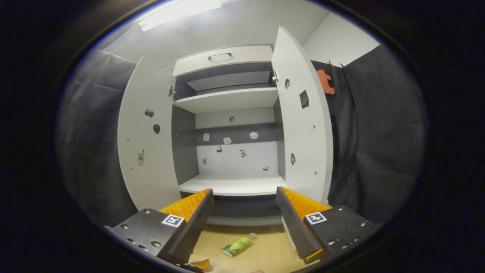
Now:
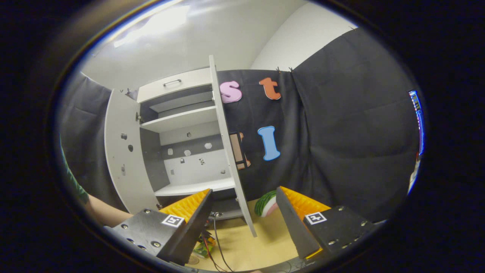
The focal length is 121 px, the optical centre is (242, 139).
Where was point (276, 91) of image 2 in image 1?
[330, 86]
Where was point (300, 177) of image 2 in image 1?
[338, 184]
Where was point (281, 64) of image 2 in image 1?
[332, 58]
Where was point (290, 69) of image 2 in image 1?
[341, 65]
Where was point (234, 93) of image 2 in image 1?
hidden
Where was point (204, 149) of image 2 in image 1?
[249, 138]
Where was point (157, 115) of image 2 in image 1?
[194, 94]
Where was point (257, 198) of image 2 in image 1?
hidden
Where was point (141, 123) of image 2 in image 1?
[175, 99]
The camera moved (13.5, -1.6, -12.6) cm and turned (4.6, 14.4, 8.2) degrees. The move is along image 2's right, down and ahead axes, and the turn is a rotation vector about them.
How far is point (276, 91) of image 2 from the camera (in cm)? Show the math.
Same point in image 1: (330, 86)
Lens distortion: too large to triangulate
Depth ≈ 104.7 cm
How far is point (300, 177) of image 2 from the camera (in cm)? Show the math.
Same point in image 1: (338, 184)
Lens distortion: too large to triangulate
Depth ≈ 99.9 cm
